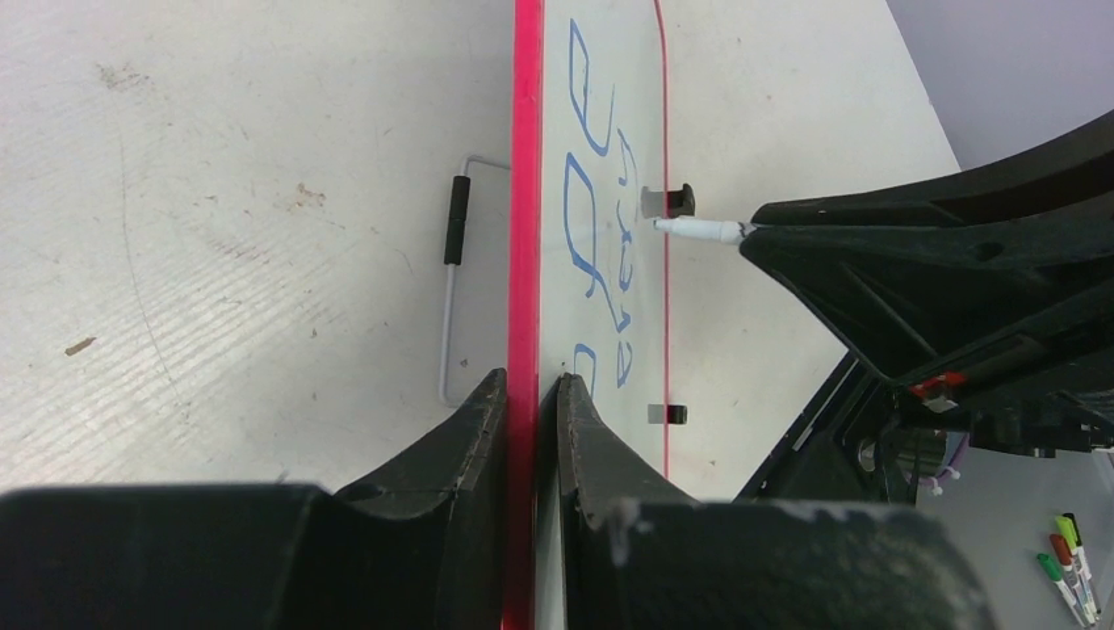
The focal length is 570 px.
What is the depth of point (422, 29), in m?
0.339
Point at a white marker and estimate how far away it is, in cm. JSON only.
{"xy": [729, 232], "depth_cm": 22.8}
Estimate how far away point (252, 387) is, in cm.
28.8
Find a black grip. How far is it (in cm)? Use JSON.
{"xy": [461, 183], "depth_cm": 34.0}
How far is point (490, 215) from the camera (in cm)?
35.4
